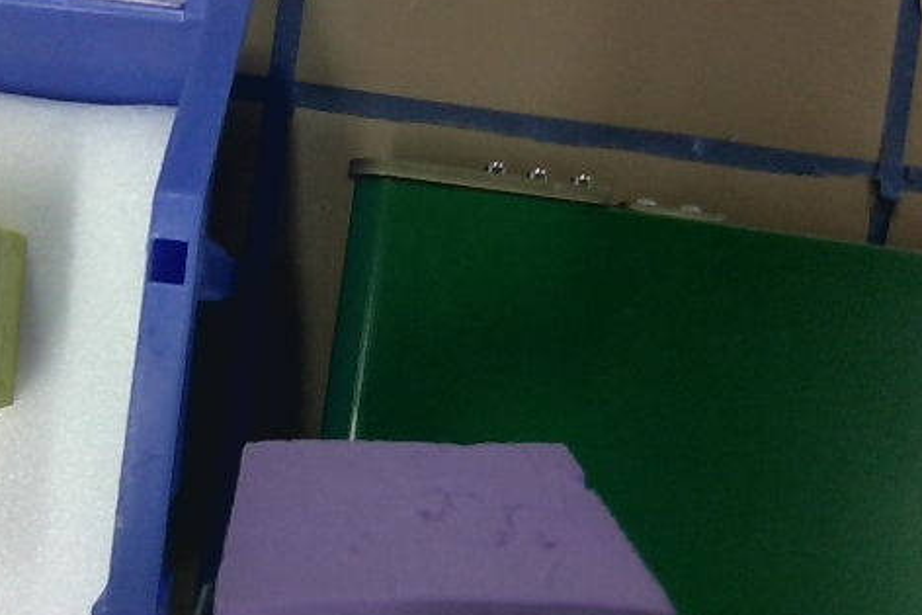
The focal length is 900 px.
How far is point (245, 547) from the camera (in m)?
0.133
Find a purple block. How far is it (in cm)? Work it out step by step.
Location: (442, 604)
Edges: (213, 604), (670, 604)
Size in the image = 670 - 213 = 457 px
True size ≈ 6.2 cm
Distance from the camera = focal length · true size / size in the image = 900 · 6.2 / 457 = 12.2 cm
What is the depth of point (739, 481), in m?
0.281
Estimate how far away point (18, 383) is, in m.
0.311
